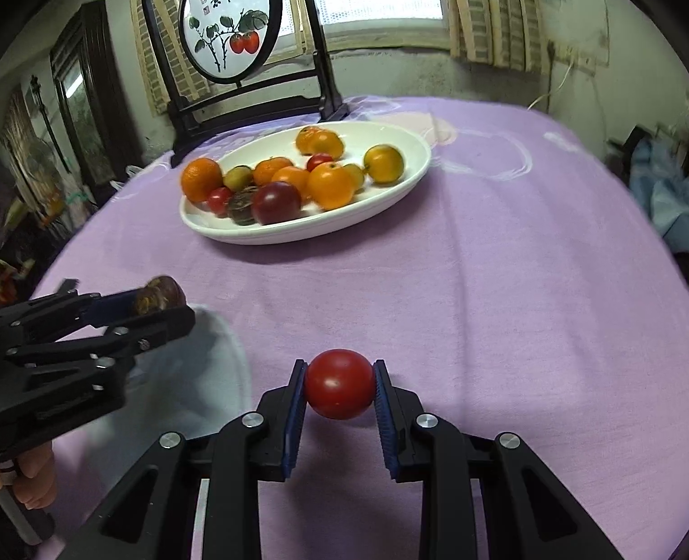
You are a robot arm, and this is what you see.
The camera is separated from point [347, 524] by 0.09 metres.
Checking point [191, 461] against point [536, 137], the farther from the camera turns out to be point [536, 137].
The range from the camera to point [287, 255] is 0.21 metres.
